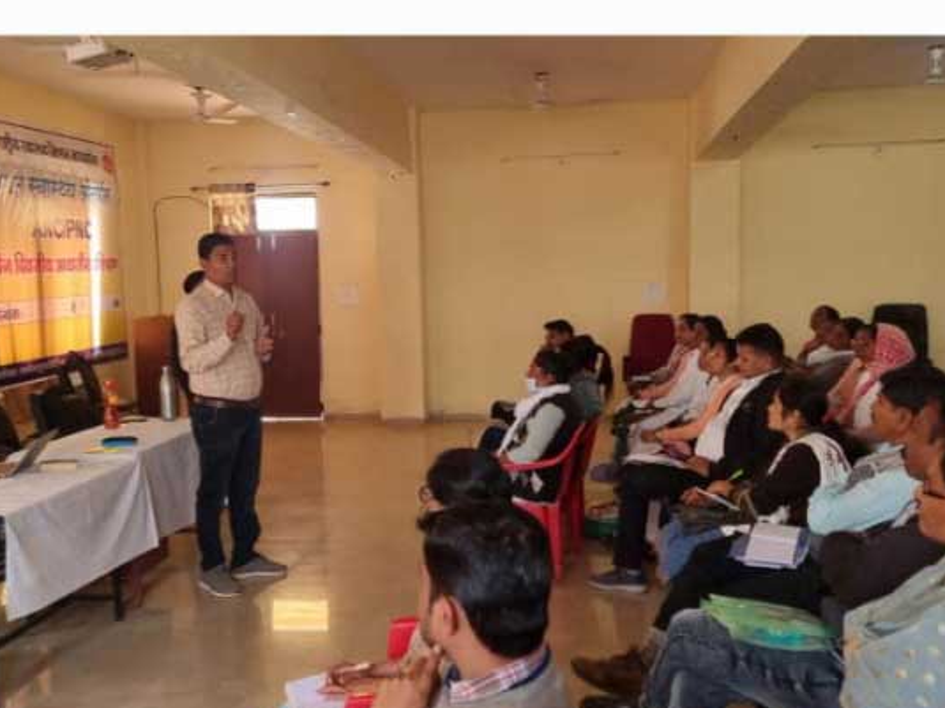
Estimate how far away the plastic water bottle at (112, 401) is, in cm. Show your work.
Edge pixels: (110, 379), (112, 429)
Actual size ≈ 21.7 cm
Apparent size = √((112 − 110)² + (429 − 379)²) = 50 px
Focal length ≈ 1020 px
Depth = focal length × actual size / apparent size = 1020 × 21.7 / 50 = 442.7 cm
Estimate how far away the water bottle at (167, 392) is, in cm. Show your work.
Edge pixels: (166, 366), (169, 420)
Actual size ≈ 25.2 cm
Apparent size = √((169 − 166)² + (420 − 366)²) = 54 px
Depth = focal length × actual size / apparent size = 1020 × 25.2 / 54 = 476.0 cm
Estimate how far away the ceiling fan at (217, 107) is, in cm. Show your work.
Edge pixels: (191, 96), (238, 119)
Actual size ≈ 38.3 cm
Apparent size = √((238 − 191)² + (119 − 96)²) = 52 px
Depth = focal length × actual size / apparent size = 1020 × 38.3 / 52 = 751.3 cm
